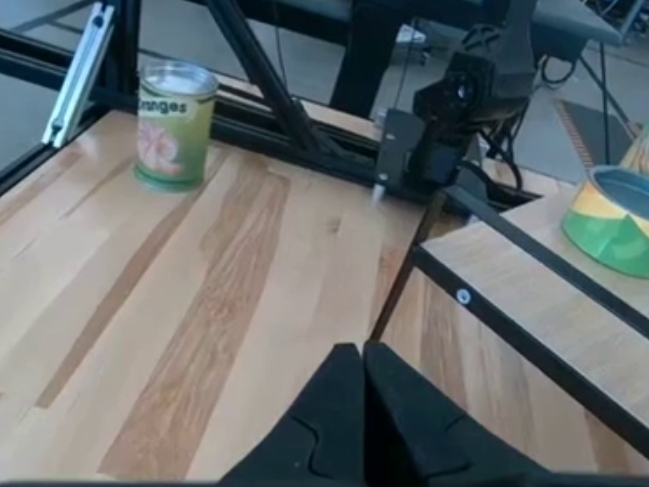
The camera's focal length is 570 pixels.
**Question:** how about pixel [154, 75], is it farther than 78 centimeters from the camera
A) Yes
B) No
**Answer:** B)

